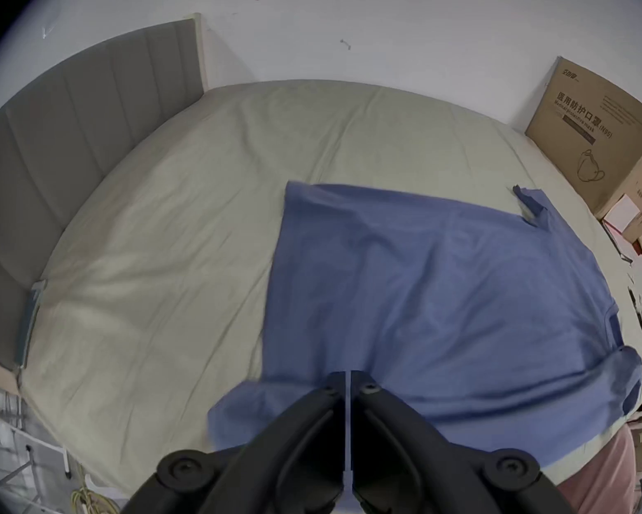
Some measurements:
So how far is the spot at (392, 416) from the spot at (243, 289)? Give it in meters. around 0.197 meters
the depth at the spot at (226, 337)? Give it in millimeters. around 200 millimeters
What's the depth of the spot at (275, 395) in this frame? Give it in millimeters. around 166 millimeters
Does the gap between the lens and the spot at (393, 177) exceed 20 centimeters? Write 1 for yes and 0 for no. 1
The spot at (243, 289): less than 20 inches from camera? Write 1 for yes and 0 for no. 1
